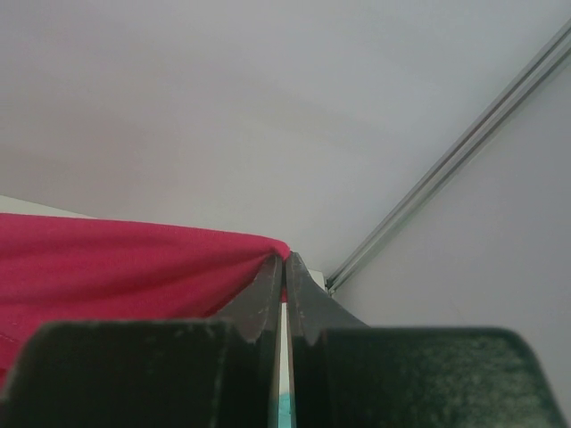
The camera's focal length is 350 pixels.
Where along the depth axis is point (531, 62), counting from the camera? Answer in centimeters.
about 54.0 cm
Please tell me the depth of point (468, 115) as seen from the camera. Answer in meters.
about 0.600 m
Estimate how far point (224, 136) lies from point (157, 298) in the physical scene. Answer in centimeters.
about 48.1 cm
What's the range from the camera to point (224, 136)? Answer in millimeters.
about 592 mm
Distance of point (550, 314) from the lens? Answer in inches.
about 17.0 in
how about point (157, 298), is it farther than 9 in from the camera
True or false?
false
